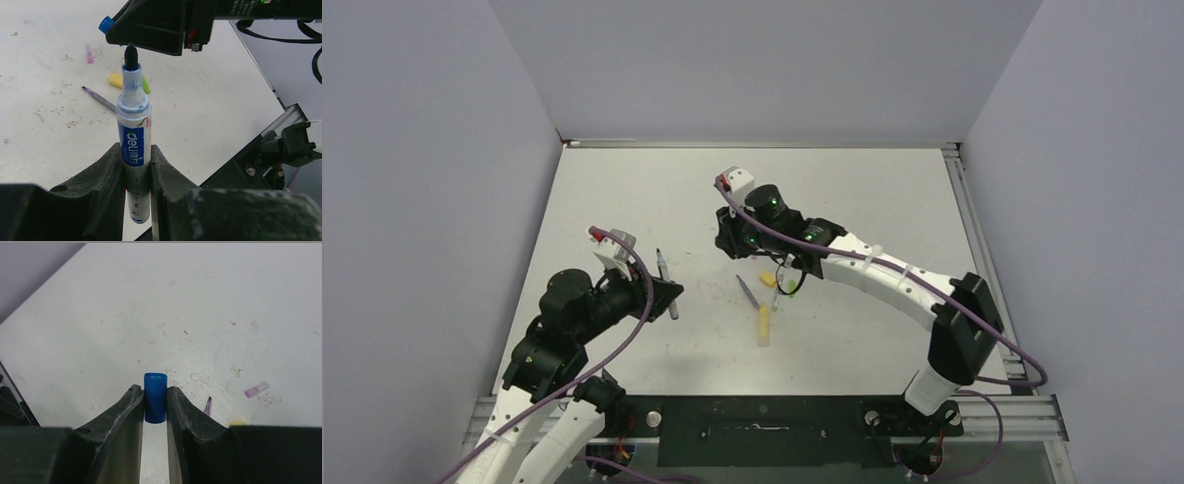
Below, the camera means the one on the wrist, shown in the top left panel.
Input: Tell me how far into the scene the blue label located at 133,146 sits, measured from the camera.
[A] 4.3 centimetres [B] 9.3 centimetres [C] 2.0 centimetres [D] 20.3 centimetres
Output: B
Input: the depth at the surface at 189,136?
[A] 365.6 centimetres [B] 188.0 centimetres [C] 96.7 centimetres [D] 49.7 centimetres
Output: D
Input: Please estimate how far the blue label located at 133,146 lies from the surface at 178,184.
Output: 2.6 centimetres.
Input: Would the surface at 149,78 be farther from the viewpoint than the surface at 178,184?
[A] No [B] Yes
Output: B
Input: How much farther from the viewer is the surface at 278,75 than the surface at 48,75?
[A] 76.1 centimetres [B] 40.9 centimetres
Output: B
